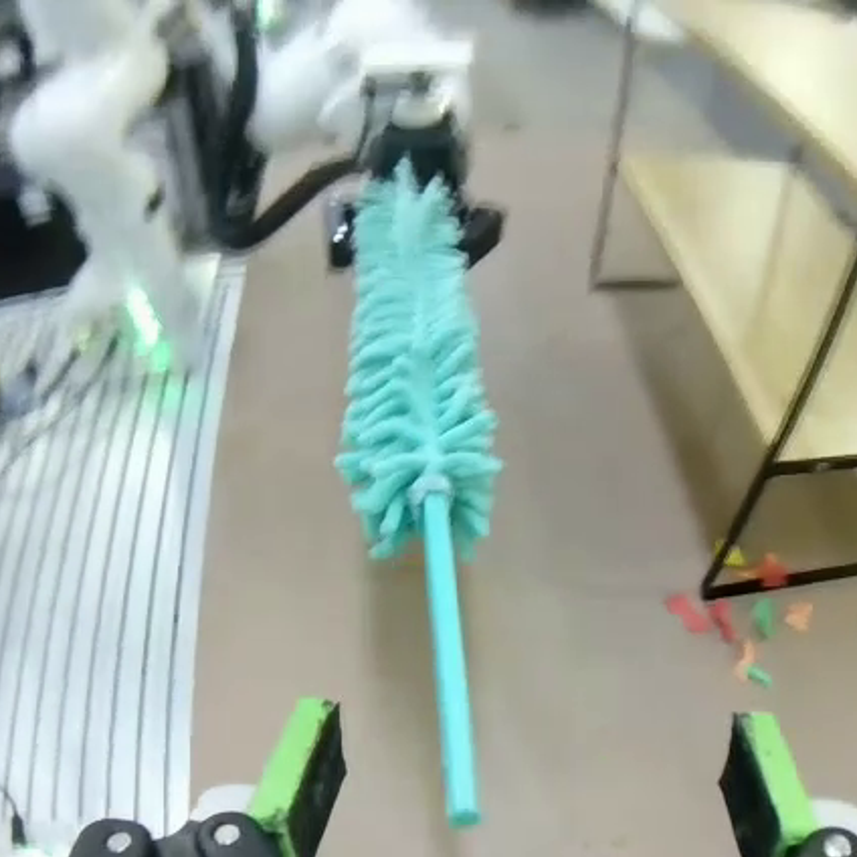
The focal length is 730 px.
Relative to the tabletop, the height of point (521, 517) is 0.00 meters.
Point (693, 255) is 0.16 meters above the tabletop.
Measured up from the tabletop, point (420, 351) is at 0.23 meters.
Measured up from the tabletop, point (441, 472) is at 0.22 meters.
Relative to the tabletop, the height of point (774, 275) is 0.16 meters.
